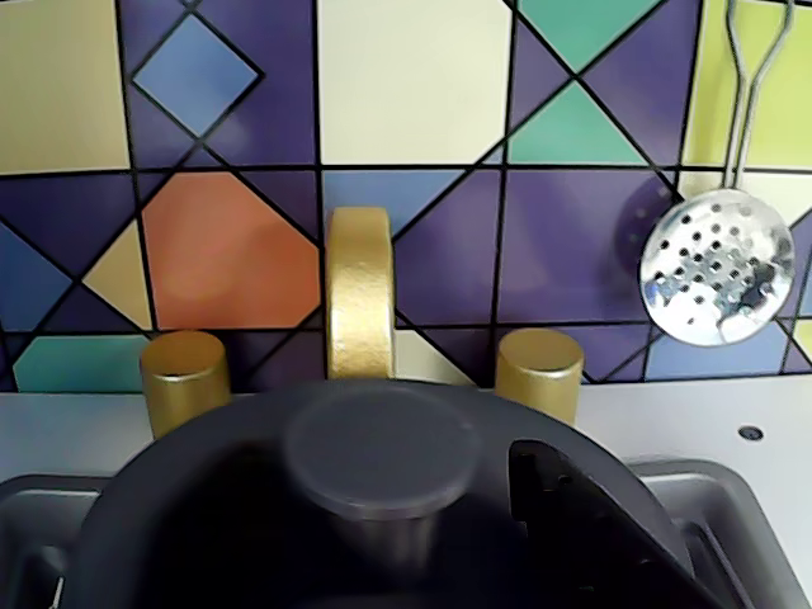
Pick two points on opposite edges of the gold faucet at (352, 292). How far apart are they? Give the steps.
Actual size ≈ 1.6 cm
Edge pixels: (326, 292), (393, 292)
Size in the image = 393 − 326 = 67 px
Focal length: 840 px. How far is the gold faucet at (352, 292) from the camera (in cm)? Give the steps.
Depth = focal length × actual size ÷ size in the image = 840 × 1.6 ÷ 67 = 20.1 cm
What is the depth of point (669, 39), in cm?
23.8
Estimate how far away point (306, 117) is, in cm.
24.3
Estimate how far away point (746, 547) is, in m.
0.22
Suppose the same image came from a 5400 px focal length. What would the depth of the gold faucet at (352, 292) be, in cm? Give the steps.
Depth = focal length × actual size ÷ size in the image = 5400 × 1.6 ÷ 67 = 129.0 cm
